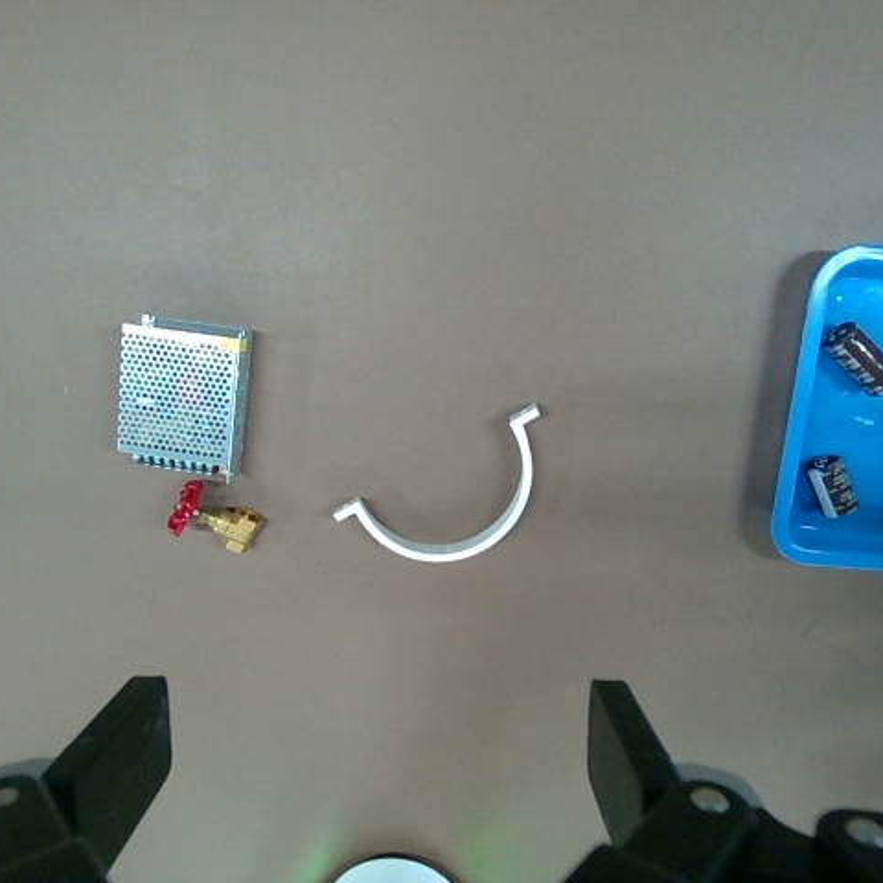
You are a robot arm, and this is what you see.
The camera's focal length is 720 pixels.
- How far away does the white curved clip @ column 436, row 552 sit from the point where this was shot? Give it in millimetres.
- 629 millimetres
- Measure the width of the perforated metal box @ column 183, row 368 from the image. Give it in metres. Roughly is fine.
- 0.11 metres
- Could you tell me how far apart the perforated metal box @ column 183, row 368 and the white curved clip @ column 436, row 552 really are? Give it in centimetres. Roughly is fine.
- 27 centimetres
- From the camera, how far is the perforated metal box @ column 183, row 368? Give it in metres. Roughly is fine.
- 0.59 metres
